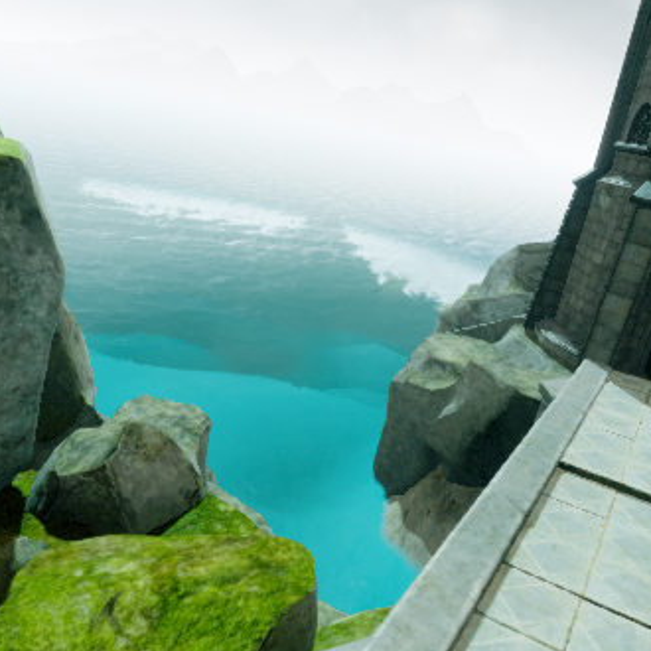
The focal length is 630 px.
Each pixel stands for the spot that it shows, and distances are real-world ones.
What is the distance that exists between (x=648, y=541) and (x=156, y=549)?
6308 millimetres

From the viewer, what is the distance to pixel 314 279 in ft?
240

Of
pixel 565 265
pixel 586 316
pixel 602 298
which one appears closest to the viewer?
pixel 602 298

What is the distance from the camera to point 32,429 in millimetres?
8157

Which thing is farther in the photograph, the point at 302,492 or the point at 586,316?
the point at 302,492

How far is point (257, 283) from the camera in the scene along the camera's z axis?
7078 centimetres

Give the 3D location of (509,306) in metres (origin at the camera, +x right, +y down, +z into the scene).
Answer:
(6.07, -0.55, 20.26)

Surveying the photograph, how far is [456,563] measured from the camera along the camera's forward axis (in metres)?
6.69

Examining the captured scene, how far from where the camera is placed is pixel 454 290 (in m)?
78.5

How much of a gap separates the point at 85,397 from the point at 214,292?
5772cm

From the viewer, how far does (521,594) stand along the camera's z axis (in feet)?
21.6

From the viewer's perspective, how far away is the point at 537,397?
13.5 m

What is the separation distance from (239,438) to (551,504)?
1651 cm

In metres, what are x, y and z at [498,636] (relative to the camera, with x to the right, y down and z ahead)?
(1.76, 3.18, 5.96)

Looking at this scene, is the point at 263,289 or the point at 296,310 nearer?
the point at 296,310

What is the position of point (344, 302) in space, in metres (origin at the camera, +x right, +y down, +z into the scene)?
(2.27, -2.05, 67.69)

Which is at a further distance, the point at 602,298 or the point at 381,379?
the point at 381,379

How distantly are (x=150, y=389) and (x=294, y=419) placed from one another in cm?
558

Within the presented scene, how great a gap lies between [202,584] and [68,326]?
21.2 ft

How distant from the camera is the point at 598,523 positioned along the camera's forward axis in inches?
322

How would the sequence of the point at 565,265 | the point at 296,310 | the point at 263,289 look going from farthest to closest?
the point at 263,289 > the point at 296,310 > the point at 565,265

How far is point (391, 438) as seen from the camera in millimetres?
17410

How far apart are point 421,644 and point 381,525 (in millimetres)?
10578
